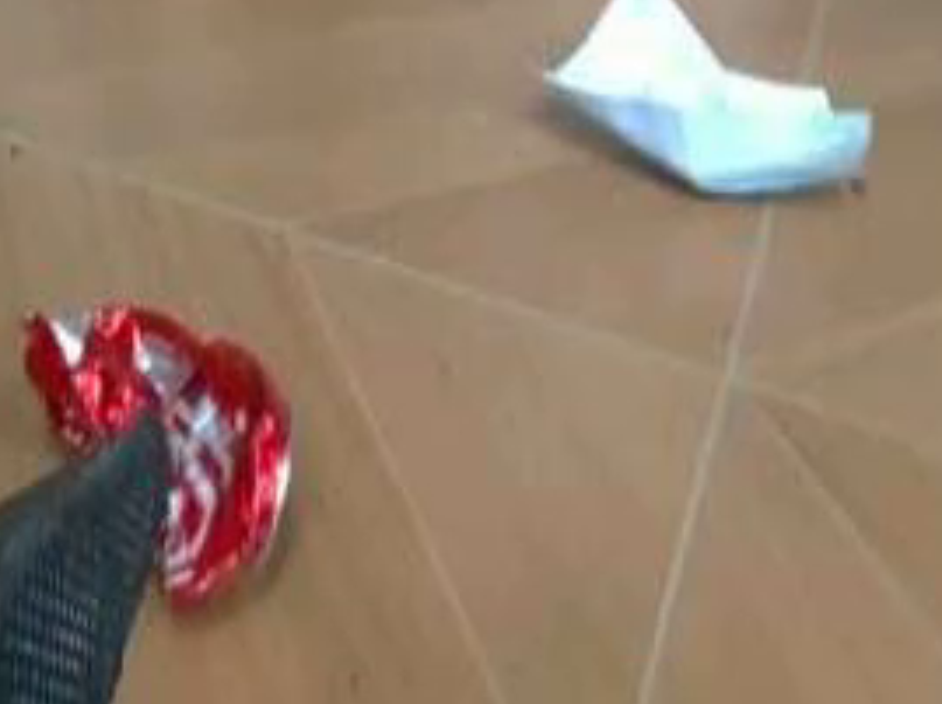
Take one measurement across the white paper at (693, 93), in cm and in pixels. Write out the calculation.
Actual size ≈ 14.0 cm
Opposite edges: (594, 26), (828, 185)
Apparent size = √((828 - 594)² + (185 - 26)²) = 283 px
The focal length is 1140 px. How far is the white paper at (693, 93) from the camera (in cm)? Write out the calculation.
Distance = focal length × actual size / apparent size = 1140 × 14.0 / 283 = 56.4 cm
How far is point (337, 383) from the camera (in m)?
0.461
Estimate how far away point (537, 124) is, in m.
0.607
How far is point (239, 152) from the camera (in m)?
0.563
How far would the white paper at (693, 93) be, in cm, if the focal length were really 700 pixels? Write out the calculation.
Distance = focal length × actual size / apparent size = 700 × 14.0 / 283 = 34.6 cm
